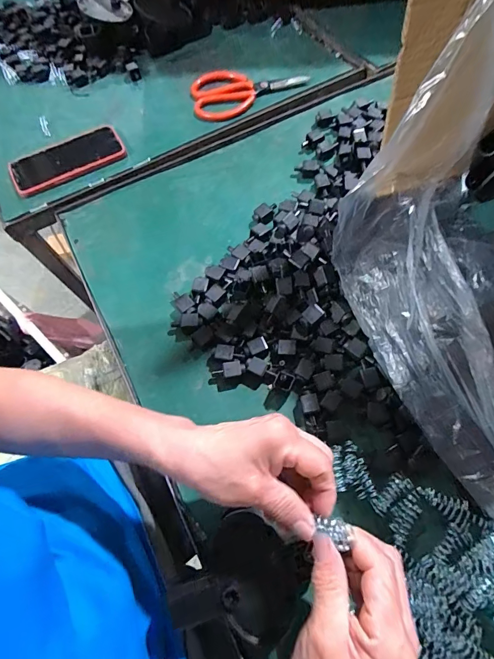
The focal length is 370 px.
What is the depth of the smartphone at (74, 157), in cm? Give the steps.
Opposite edges: (12, 183), (120, 139)
True size parallel to the image plane ≈ 17.1 cm
Apparent size = √((120 − 12)² + (183 − 139)²) = 117 px
Distance from the camera = focal length × true size / apparent size = 370 × 17.1 / 117 = 54.1 cm
